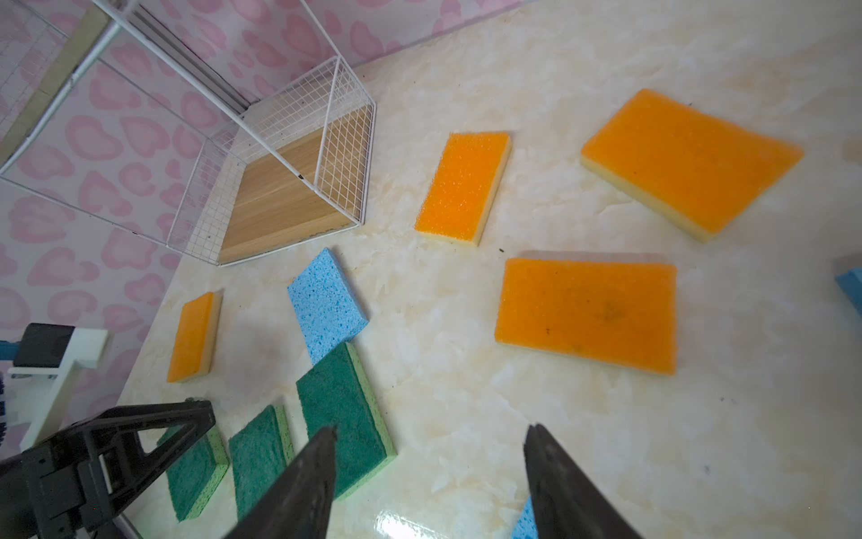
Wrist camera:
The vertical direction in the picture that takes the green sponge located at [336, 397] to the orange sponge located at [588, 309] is up.
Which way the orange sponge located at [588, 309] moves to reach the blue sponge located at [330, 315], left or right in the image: left.
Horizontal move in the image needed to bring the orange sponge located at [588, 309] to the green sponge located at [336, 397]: left.
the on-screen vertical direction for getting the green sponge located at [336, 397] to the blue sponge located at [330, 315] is up
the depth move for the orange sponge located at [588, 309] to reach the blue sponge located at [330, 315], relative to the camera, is farther
